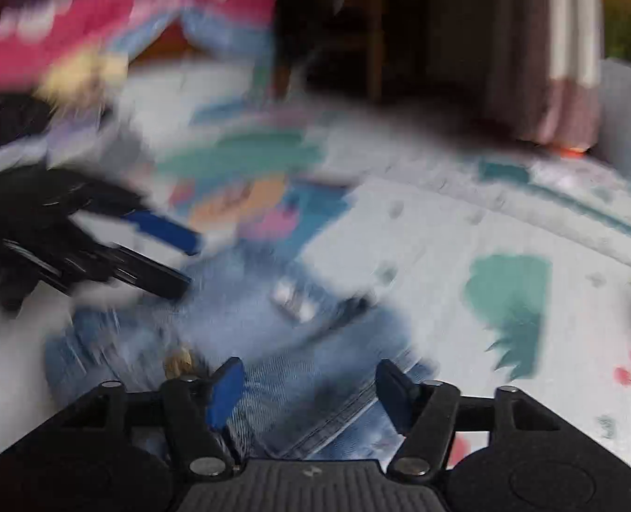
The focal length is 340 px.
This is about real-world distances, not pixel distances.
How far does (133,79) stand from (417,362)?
0.906 m

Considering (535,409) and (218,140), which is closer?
(535,409)

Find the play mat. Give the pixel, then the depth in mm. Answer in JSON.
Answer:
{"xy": [478, 249], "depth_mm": 364}

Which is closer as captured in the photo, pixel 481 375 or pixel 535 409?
pixel 535 409

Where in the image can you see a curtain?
[562,53]

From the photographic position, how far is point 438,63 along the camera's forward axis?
43.93 inches

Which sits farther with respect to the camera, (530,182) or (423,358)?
(530,182)

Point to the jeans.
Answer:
[277,342]

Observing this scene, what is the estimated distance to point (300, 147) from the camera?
629 mm

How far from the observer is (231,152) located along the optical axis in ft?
2.047

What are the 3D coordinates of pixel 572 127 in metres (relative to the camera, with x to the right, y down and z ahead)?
(0.604, -0.317, 0.612)

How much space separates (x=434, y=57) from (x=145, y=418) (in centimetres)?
140.8

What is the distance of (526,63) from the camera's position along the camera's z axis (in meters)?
0.485

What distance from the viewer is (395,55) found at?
102.0cm

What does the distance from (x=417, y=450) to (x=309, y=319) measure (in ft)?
0.656

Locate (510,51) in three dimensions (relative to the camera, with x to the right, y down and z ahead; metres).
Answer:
(0.474, -0.507, 0.636)

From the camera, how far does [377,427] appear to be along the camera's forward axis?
0.628 ft

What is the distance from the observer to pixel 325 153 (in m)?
0.603

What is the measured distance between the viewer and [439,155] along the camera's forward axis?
60.9 cm

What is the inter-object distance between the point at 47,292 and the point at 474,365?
438mm
